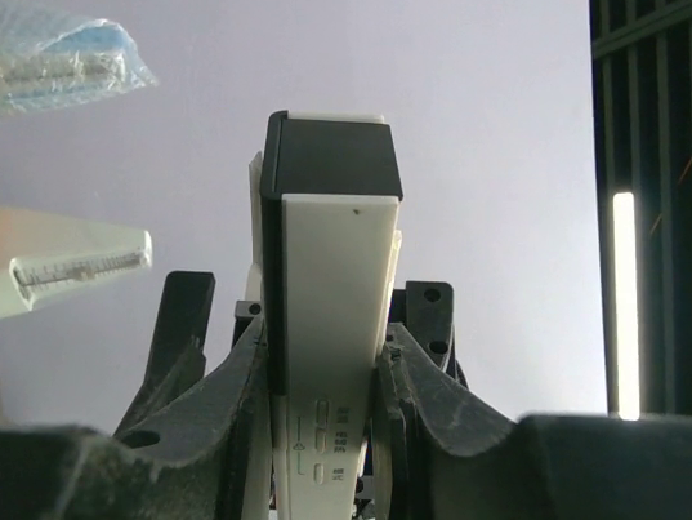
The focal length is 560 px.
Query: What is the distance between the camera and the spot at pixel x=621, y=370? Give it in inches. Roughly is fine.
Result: 96
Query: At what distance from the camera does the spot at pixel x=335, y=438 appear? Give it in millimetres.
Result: 127
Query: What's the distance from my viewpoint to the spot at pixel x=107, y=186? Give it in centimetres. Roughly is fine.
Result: 74
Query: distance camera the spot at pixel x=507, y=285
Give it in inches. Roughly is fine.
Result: 36
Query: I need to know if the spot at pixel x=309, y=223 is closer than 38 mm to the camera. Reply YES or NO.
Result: NO
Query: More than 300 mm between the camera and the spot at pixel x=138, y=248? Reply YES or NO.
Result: YES
